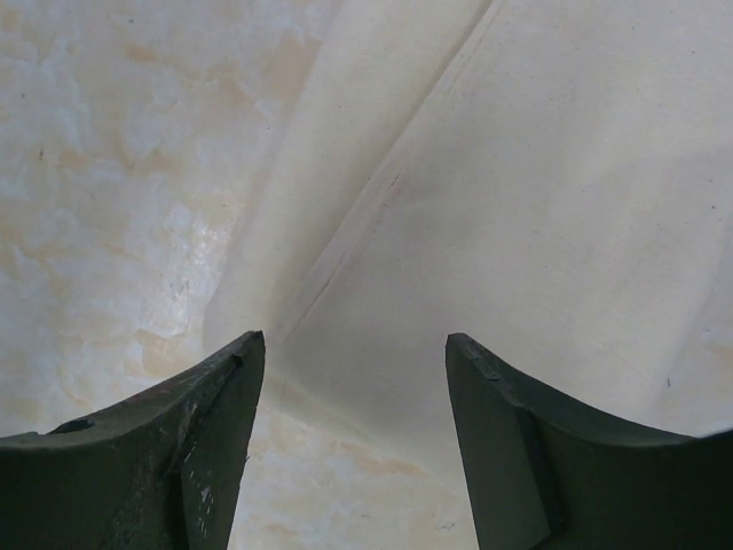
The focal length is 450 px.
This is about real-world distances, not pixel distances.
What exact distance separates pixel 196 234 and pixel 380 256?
128mm

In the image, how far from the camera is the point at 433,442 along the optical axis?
18.6cm

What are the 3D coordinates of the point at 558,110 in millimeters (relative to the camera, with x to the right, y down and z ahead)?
(73, -64, 168)

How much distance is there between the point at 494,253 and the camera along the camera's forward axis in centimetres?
17.5

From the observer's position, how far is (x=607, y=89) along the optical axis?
0.545 feet

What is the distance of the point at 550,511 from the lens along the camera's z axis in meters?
0.069

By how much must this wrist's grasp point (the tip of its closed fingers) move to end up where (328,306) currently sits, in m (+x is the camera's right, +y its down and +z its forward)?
(-0.012, -0.009, 0.030)

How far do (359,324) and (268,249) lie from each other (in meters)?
0.048

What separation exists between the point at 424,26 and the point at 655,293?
5.40 inches

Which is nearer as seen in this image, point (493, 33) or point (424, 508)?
point (493, 33)

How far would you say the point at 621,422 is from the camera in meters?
0.075

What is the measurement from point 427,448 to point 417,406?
0.062ft

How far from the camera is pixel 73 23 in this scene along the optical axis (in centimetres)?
24.8

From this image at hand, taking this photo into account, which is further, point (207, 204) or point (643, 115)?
point (207, 204)

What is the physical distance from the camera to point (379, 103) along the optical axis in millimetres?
177

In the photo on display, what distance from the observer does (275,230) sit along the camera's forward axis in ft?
0.601

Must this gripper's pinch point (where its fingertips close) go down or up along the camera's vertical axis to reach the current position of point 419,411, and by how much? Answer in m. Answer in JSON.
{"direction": "down", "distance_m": 0.035}

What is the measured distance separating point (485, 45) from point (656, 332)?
129 millimetres

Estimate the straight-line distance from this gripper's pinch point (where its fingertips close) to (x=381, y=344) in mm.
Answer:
34

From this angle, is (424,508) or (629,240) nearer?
(629,240)

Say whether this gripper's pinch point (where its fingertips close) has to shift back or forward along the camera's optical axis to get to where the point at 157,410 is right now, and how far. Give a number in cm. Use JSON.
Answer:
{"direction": "back", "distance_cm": 6.8}

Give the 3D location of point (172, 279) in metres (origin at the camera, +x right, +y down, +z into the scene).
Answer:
(-0.111, 0.000, 0.255)

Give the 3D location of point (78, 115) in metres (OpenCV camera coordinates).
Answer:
(-0.164, -0.093, 0.252)

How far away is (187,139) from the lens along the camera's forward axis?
0.248 metres

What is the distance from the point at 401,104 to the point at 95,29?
0.632 feet
